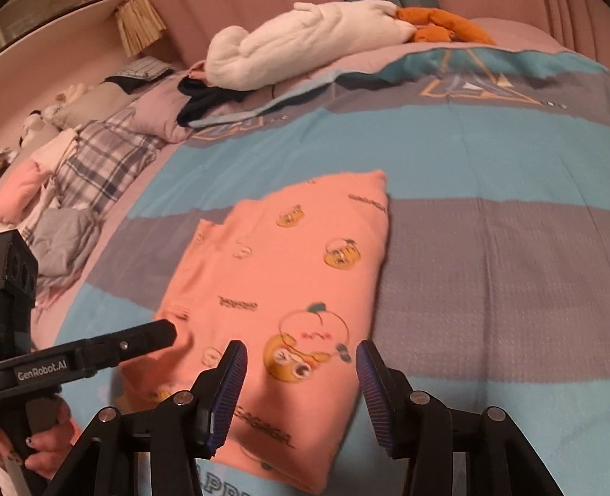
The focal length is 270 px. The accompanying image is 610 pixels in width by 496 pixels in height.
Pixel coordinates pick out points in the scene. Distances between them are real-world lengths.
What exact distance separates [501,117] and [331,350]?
408 millimetres

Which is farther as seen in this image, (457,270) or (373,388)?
(457,270)

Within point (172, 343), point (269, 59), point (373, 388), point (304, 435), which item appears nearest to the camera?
point (373, 388)

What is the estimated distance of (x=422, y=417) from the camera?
6.1cm

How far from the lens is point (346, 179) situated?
0.221 metres

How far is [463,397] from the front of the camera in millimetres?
116

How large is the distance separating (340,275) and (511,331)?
0.384 feet

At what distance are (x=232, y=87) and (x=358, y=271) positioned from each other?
25.78 inches

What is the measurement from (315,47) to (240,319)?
61.4 centimetres

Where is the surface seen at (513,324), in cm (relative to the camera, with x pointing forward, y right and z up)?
(12.9, 13.3, -4.4)

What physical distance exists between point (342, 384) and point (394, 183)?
20.8 centimetres

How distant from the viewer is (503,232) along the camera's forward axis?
0.580ft

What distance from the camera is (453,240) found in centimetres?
19.0

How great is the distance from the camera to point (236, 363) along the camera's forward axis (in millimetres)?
96

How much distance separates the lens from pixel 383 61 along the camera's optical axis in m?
0.457

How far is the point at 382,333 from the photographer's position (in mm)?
163

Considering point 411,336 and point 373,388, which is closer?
point 373,388

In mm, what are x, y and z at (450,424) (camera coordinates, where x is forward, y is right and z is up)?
(56, 41, -48)

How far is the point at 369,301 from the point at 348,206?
0.074m

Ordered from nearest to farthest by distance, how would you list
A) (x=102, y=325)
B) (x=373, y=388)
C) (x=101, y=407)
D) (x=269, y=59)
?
(x=373, y=388)
(x=101, y=407)
(x=102, y=325)
(x=269, y=59)

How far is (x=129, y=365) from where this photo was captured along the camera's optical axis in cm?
14.5

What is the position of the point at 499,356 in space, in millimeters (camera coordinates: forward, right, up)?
(121, 117, -61)

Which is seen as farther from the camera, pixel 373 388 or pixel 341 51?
pixel 341 51
